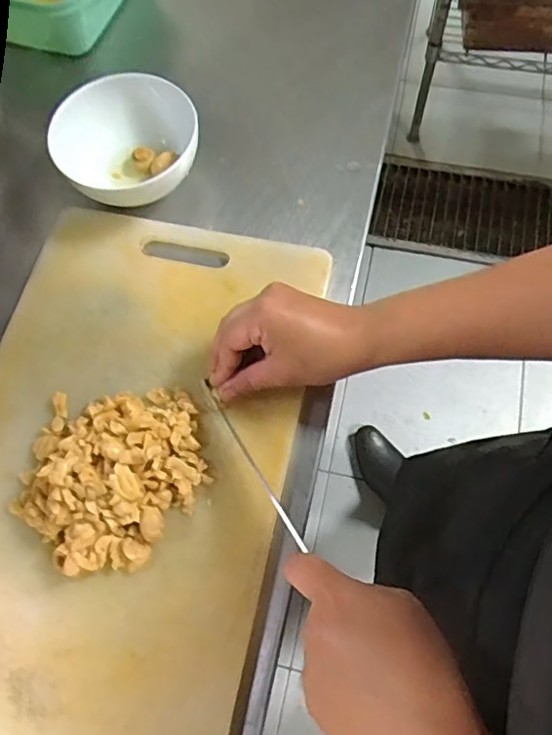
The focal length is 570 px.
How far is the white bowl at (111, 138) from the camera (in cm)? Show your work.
Edges: (46, 139), (198, 139)
Physical size ~ 13.8 cm
Size in the image = 198 - 46 = 152 px
Distance = focal length * physical size / size in the image = 570 * 13.8 / 152 = 51.8 cm
